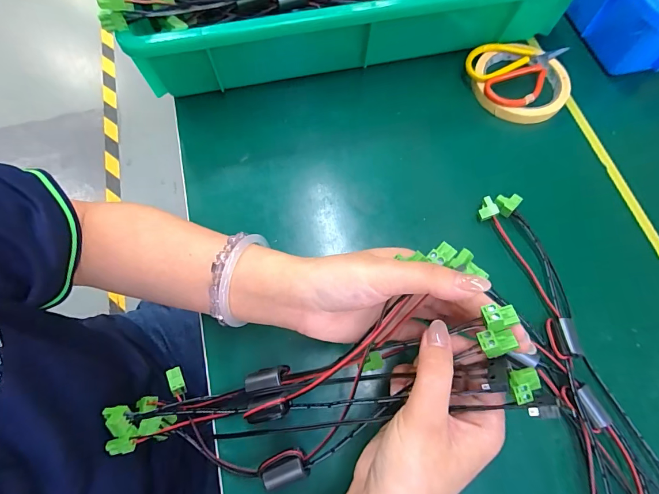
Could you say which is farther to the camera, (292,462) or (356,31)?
(356,31)

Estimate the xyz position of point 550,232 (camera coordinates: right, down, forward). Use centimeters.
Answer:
(19.6, -1.3, 32.1)

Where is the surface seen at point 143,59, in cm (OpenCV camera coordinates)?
(-15.9, -16.0, 30.8)

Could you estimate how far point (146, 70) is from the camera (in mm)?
322

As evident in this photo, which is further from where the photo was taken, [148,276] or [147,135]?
[147,135]

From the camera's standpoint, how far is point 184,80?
0.34 m

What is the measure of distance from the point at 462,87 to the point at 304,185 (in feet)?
0.67

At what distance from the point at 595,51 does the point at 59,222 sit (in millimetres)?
533

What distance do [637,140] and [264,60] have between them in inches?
15.74

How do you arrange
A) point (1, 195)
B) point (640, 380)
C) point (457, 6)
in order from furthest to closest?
point (457, 6) > point (640, 380) > point (1, 195)

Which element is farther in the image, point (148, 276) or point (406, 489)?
point (148, 276)

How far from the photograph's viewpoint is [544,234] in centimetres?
32.0

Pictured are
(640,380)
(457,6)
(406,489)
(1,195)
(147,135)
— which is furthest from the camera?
(147,135)

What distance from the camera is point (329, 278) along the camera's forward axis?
0.20 m

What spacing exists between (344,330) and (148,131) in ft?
5.31

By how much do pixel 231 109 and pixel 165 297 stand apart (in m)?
0.21

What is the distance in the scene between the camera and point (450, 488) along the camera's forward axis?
0.18 m

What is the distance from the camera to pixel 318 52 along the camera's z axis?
1.139ft

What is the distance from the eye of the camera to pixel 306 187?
335mm

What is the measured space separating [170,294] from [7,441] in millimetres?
116

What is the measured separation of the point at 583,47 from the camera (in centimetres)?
39.3

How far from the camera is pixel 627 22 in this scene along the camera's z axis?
0.35m

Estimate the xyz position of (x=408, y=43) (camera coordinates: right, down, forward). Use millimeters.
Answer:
(80, -205, 364)
